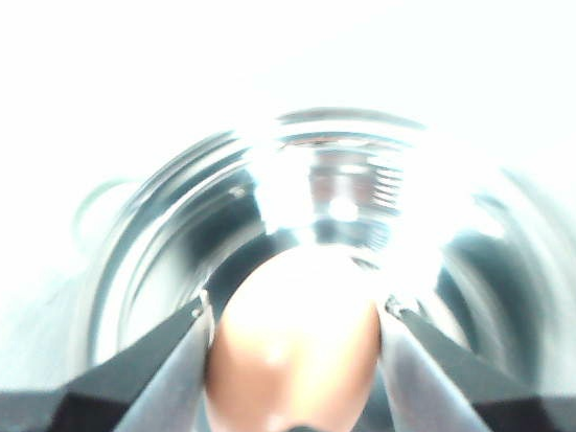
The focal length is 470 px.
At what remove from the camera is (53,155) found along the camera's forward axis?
0.420 meters

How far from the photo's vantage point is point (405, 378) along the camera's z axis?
0.371 feet

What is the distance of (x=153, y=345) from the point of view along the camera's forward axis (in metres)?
0.099

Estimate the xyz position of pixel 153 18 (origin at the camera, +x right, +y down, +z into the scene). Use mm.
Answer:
(-138, -203, 487)

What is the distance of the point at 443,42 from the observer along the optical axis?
0.438 m

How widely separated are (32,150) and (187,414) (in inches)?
15.12

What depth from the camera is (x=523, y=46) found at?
1.396 feet

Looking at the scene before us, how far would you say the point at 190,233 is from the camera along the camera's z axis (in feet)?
0.798

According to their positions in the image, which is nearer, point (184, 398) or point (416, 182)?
point (184, 398)

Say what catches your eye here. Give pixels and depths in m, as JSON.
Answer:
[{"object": "egg", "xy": [292, 353], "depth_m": 0.108}]

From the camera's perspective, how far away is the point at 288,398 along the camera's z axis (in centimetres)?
10.4

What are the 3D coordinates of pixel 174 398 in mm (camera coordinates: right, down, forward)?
(-26, 42, 109)

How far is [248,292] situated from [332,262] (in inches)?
0.98

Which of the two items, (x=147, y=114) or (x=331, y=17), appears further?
(x=331, y=17)

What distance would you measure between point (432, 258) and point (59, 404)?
0.741 ft

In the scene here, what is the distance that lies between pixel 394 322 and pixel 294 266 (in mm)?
30

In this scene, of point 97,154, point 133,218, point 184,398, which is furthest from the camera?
point 97,154

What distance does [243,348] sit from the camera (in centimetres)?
11.3
